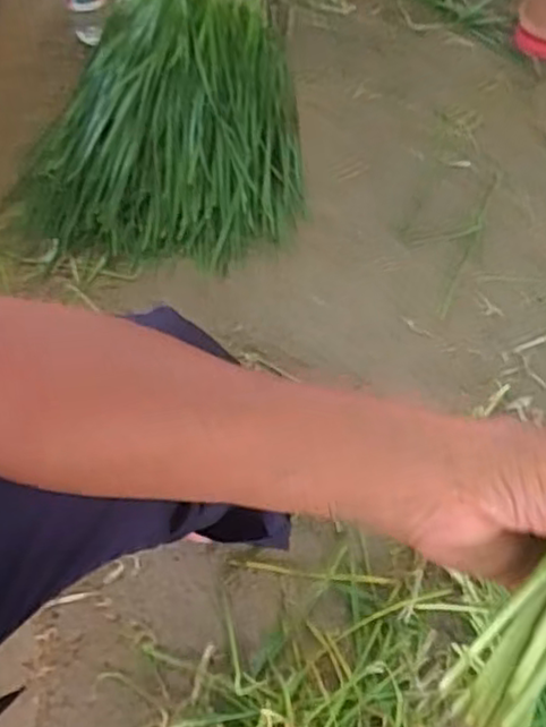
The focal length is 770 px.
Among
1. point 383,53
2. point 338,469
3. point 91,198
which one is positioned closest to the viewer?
point 338,469

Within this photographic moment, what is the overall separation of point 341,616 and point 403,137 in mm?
656

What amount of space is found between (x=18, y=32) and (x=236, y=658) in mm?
982

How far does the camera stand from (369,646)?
79.7 cm

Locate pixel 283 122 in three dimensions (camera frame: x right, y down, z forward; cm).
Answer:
(1.5, -33.4, 108.4)

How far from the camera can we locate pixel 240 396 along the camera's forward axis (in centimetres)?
34.5

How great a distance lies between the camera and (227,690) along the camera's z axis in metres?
0.78

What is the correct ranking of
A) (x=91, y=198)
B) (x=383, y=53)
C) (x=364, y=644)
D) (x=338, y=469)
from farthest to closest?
(x=383, y=53) → (x=91, y=198) → (x=364, y=644) → (x=338, y=469)

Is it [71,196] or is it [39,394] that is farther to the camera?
[71,196]

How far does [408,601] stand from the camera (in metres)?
0.81

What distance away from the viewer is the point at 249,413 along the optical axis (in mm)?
344

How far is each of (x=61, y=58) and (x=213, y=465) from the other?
3.308 feet

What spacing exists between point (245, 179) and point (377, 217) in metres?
0.18

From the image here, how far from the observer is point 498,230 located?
1.03 meters

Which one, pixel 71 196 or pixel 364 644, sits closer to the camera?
pixel 364 644

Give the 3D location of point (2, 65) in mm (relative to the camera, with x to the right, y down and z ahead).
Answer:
(-412, -454, 1179)

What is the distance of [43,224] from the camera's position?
1.03 metres

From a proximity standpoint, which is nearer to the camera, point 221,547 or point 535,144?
point 221,547

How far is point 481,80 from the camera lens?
1.13 meters

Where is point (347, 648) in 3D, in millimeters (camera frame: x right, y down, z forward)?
(77, 297, 798)

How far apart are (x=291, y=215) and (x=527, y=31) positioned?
0.47m

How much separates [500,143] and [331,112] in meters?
0.24

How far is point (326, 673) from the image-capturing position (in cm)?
78.6
